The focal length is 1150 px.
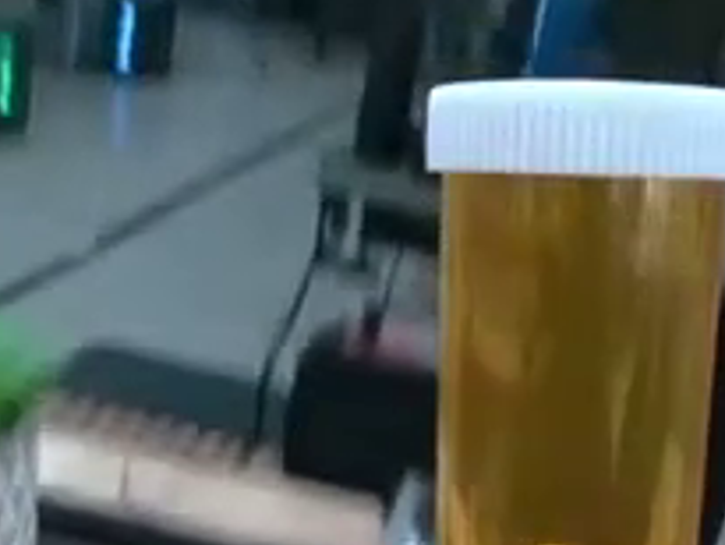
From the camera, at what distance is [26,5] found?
5.047 meters

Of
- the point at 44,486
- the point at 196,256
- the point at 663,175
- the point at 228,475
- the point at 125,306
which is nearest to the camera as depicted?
the point at 663,175

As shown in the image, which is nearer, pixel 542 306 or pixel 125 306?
pixel 542 306

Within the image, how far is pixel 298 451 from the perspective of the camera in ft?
7.624

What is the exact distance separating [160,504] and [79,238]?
3.336 metres

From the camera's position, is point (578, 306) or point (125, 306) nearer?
point (578, 306)

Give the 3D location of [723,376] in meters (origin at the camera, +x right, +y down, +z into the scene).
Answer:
(0.301, 0.087, 0.931)

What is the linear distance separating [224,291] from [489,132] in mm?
3602

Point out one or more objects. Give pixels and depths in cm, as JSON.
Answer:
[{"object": "round white cap", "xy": [592, 132], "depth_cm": 8.4}]

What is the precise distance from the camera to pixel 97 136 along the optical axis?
520.8 cm

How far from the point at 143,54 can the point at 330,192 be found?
490.8 cm

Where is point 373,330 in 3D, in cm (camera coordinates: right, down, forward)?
(2.4, 12.0, 229.5)

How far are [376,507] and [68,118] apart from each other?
486.0 centimetres

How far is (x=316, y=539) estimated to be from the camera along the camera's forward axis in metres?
0.680

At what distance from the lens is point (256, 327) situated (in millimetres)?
3405

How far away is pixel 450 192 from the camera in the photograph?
9.1cm

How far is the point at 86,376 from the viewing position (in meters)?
2.907

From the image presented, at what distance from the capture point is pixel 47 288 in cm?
345.6
